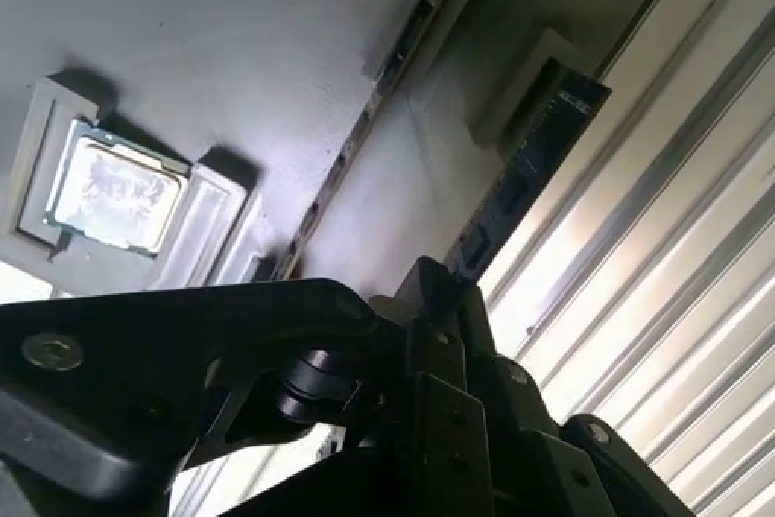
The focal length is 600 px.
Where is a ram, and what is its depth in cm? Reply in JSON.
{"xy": [532, 168], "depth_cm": 13.7}
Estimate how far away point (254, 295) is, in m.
0.102
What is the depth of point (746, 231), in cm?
20.9
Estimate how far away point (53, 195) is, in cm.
18.4
